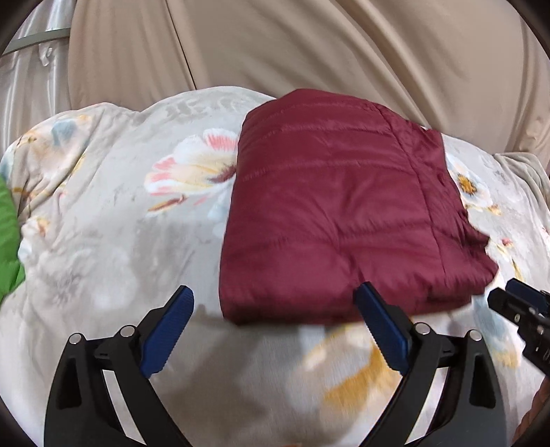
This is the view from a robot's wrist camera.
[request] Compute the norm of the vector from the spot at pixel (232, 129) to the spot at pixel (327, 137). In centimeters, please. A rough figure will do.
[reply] The direct distance between the spot at pixel (232, 129) and the spot at pixel (327, 137) works out to 25cm.
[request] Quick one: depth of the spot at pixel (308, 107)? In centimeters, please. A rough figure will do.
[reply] In this image, the depth of the spot at pixel (308, 107) is roughly 21cm.
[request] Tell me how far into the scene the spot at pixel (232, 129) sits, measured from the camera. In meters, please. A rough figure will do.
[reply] The estimated depth of the spot at pixel (232, 129) from the camera is 0.37m.
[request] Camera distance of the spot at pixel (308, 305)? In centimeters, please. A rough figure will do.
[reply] The range from the camera to the spot at pixel (308, 305) is 11cm.
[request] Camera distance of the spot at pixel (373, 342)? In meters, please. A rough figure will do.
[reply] Relative to the camera, the spot at pixel (373, 342) sits at a depth of 0.13m.
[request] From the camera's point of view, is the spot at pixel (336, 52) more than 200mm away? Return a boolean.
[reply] True
